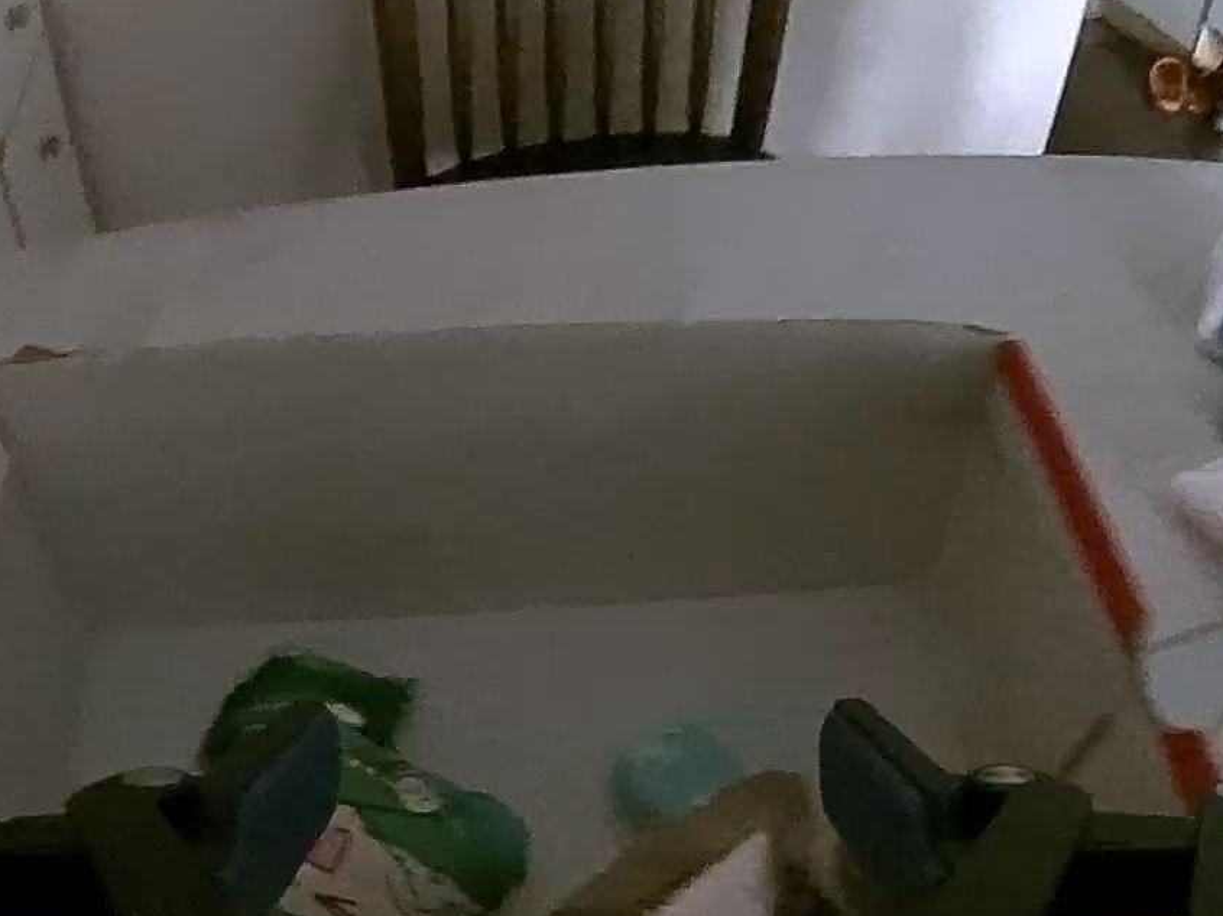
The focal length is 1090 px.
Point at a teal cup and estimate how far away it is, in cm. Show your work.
Pixel: (681, 765)
Opposite edges: (612, 809), (721, 741)
Span in the image = √((721 - 612)² + (809 - 741)²) = 128 px
Physical span ≈ 3.4 cm
Distance from the camera = focal length × physical span / span in the image = 1090 × 3.4 / 128 = 29.0 cm
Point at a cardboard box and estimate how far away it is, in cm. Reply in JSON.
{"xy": [476, 497], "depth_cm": 29.3}
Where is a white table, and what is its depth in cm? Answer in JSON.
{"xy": [594, 237], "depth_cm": 46.5}
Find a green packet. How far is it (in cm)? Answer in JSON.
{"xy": [375, 815], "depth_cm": 24.0}
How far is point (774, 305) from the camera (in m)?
0.441
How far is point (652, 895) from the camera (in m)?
0.220
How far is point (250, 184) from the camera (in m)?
1.135
